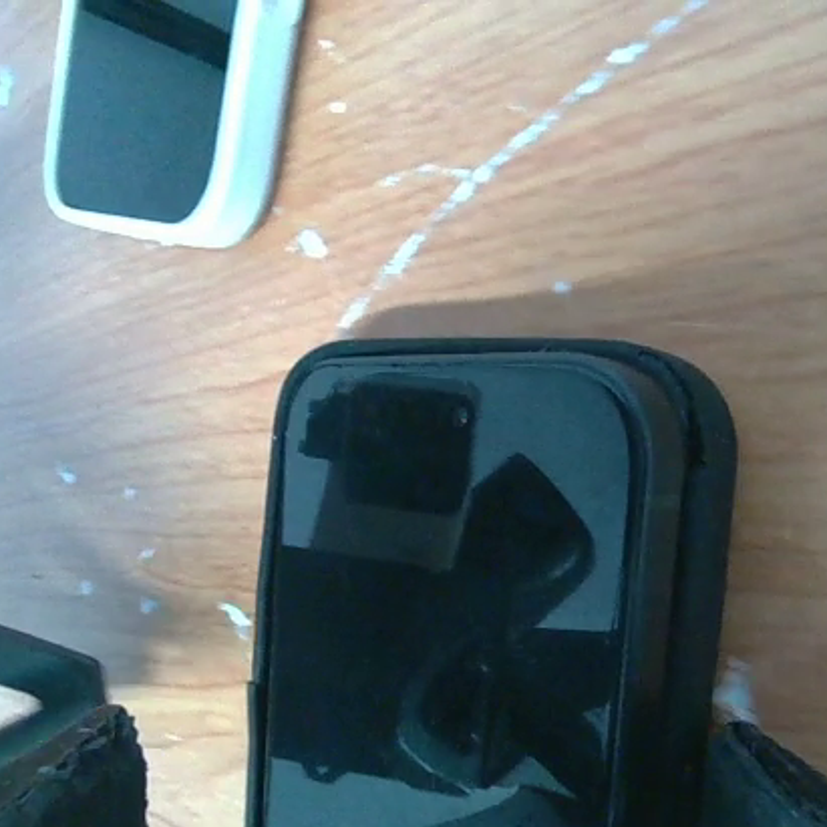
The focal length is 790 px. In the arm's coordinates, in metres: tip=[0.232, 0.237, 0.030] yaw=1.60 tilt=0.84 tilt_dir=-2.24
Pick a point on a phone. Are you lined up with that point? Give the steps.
Phone: pixel (502, 514)
Going straight down, the gripper lands at: (478, 728)
Gap right in the image: about 0.005 m
Gap up in the image: about 0.028 m
Image right, in the arm's axes = (cos(yaw), sin(yaw)) = (cos(1.60), sin(1.60)) = (-0.029, 1.000)
Image up, in the arm's axes = (-sin(yaw), cos(yaw)) = (-1.000, -0.029)
Move = gap right * image right + gap up * image up = 0.005 * (-0.029, 1.000) + 0.028 * (-1.000, -0.029) = (-0.028, 0.004) m
Goal = tip + move = (0.232, 0.237) + (-0.028, 0.004) = (0.204, 0.241) m
Length of the move = sqrt((-0.028)^2 + 0.004^2) = 0.028 m
Lined up (within 0.02 m)? 0.028 >= 0.02, so no
